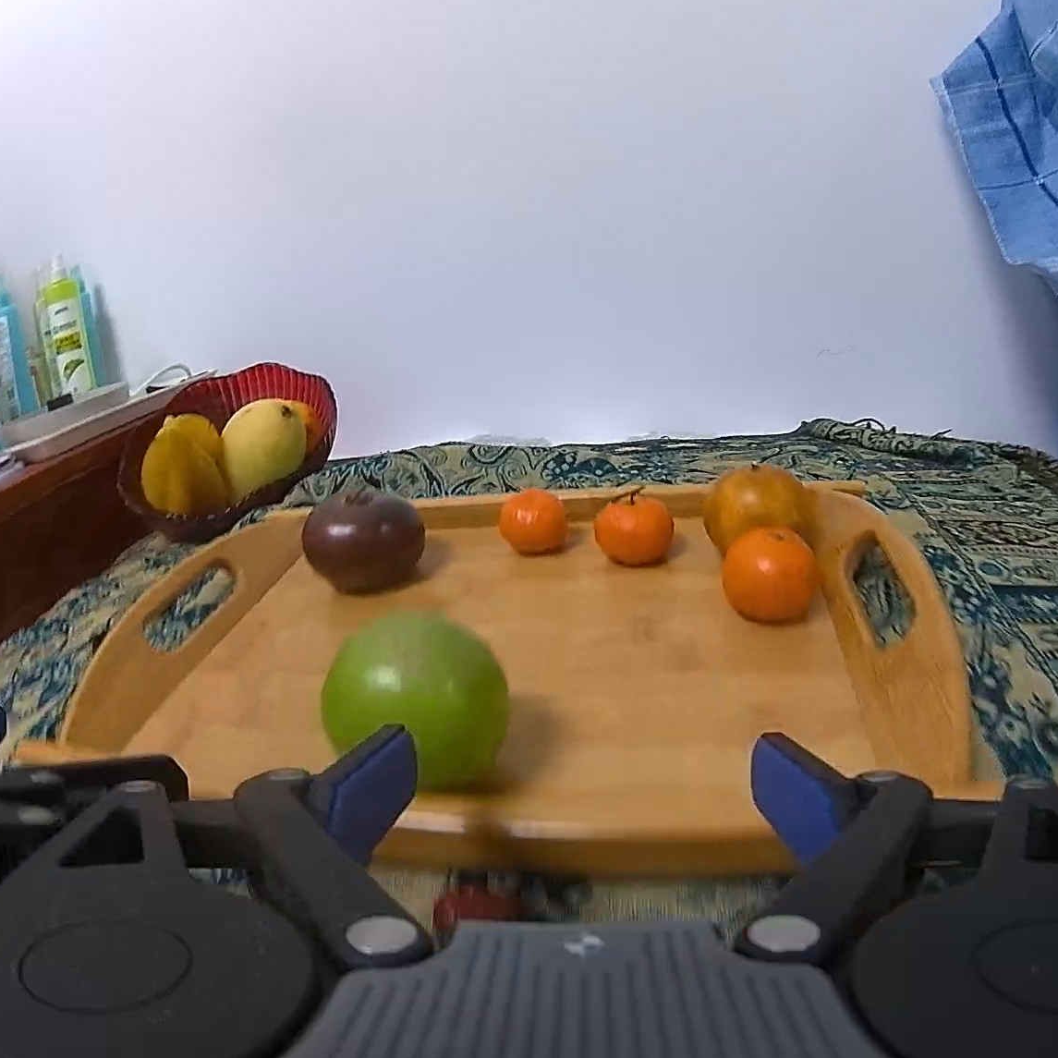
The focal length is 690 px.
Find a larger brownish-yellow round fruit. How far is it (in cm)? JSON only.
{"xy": [750, 497], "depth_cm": 31.4}
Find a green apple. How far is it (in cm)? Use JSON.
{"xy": [421, 673], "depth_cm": 19.1}
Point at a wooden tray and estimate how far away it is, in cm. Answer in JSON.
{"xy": [642, 689], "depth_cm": 25.7}
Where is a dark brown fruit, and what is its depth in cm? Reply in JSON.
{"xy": [365, 539], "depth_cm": 33.4}
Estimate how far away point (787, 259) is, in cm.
62.1
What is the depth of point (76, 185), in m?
0.651
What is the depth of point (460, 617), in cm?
31.9
